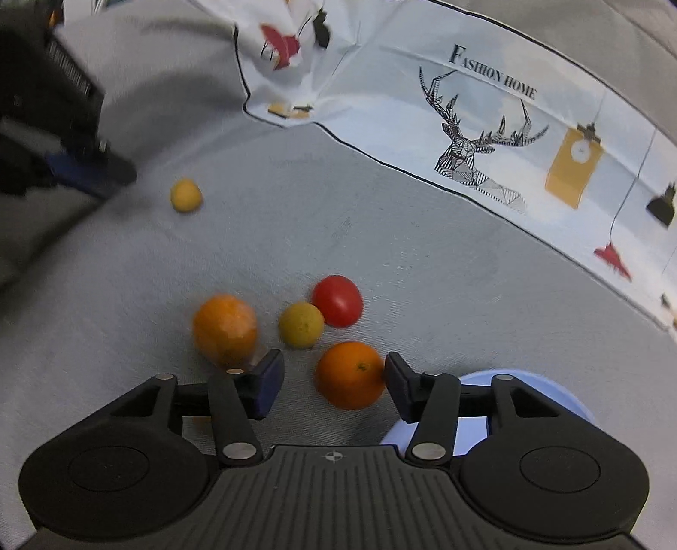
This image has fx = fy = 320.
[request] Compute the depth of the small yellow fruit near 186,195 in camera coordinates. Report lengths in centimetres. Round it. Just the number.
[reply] 23
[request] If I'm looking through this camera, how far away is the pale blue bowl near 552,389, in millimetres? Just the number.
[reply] 175
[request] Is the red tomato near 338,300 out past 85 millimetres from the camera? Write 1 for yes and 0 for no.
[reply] 1
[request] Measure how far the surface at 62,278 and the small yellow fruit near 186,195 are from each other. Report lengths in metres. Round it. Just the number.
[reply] 0.13
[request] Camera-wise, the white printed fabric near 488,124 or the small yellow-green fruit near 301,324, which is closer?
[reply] small yellow-green fruit
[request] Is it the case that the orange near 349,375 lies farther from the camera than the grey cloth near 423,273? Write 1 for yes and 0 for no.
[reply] 0
